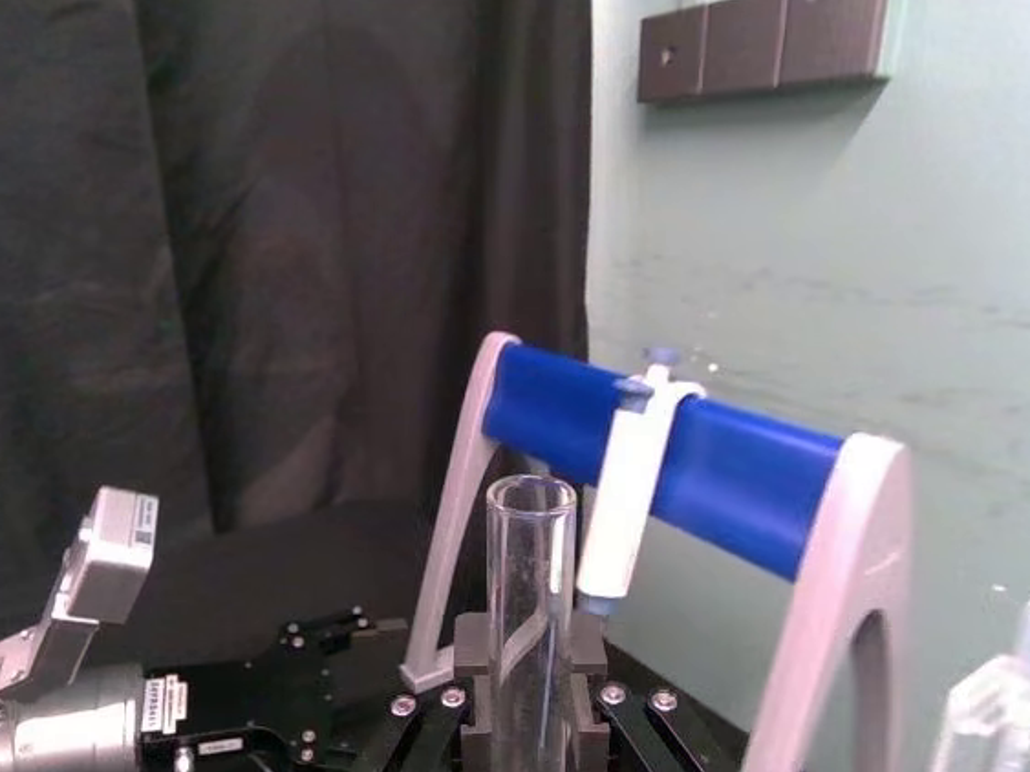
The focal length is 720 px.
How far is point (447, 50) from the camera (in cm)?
79.6
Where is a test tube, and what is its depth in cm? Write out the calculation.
Location: (518, 661)
Edges: (491, 629), (569, 629)
Size in the image = 569 - 491 = 78 px
True size ≈ 1.5 cm
Depth = focal length × true size / size in the image = 720 × 1.5 / 78 = 13.8 cm
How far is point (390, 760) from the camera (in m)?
0.12
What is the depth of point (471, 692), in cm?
14.0
